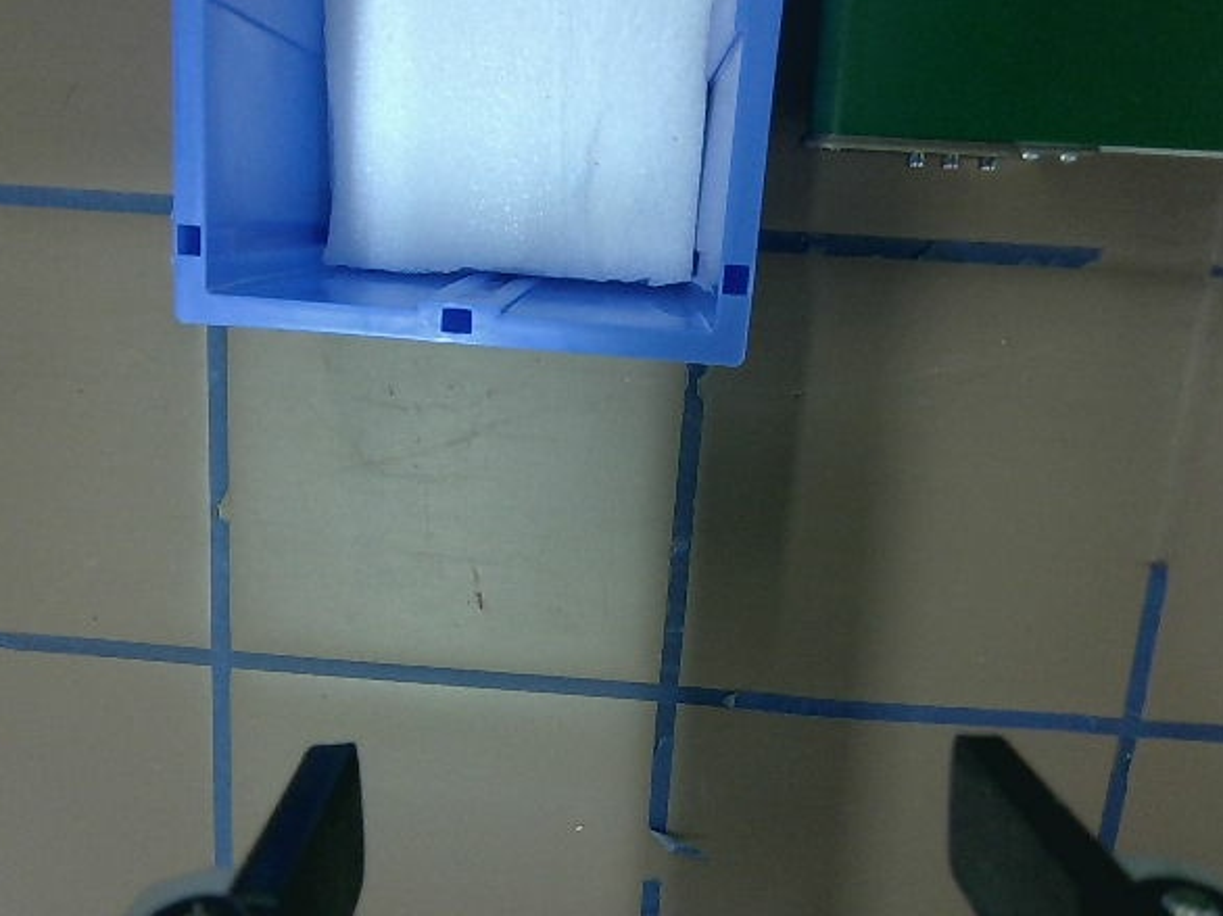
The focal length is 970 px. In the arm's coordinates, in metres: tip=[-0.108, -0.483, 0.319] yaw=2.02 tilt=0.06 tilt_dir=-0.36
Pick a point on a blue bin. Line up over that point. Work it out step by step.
Blue bin: pixel (249, 71)
Spot straight below the gripper: (632, 430)
Error right in the picture: about -0.139 m
Error up in the picture: about 0.156 m
Picture right, in the arm's axes = (cos(yaw), sin(yaw)) = (cos(2.02), sin(2.02)) = (-0.434, 0.901)
Picture up, in the arm's axes = (-sin(yaw), cos(yaw)) = (-0.901, -0.434)
Move = error right * picture right + error up * picture up = -0.139 * (-0.434, 0.901) + 0.156 * (-0.901, -0.434) = (-0.080, -0.193) m
Target = tip + move = (-0.108, -0.483) + (-0.080, -0.193) = (-0.188, -0.676) m
Length of the move = sqrt((-0.080)^2 + (-0.193)^2) = 0.209 m
Lined up before moving (within 0.02 m)? 0.209 >= 0.02, so no
